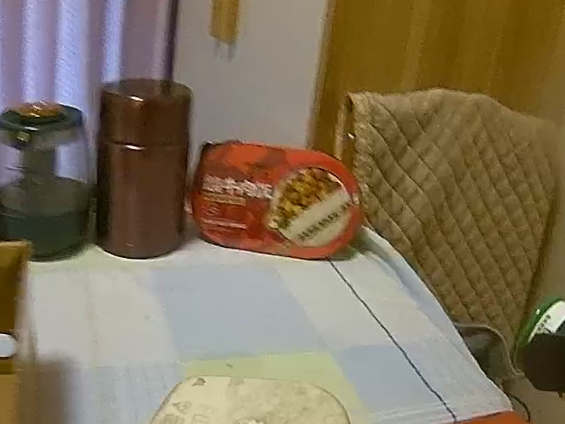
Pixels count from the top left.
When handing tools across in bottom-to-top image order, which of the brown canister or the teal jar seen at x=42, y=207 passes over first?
the teal jar
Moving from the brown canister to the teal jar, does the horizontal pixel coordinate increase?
no
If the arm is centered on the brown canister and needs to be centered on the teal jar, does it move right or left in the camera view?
left
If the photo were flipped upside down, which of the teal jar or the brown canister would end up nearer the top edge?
the teal jar
